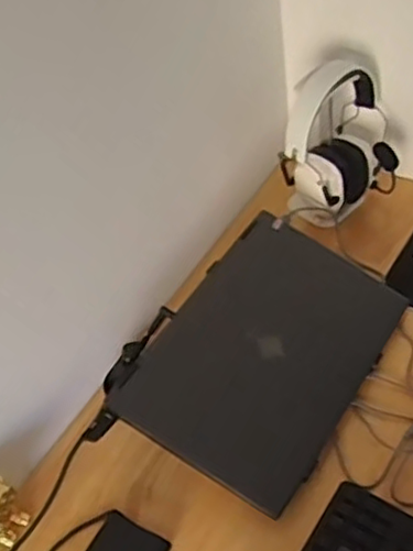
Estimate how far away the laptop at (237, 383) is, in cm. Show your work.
Endpoints: (327, 249), (187, 465)
Actual size: about 34.1 cm
Apparent size = sqrt((327 - 187)^2 + (465 - 249)^2) = 257 px
Focal length: about 700 px
Distance from the camera = focal length * actual size / apparent size = 700 * 34.1 / 257 = 92.9 cm
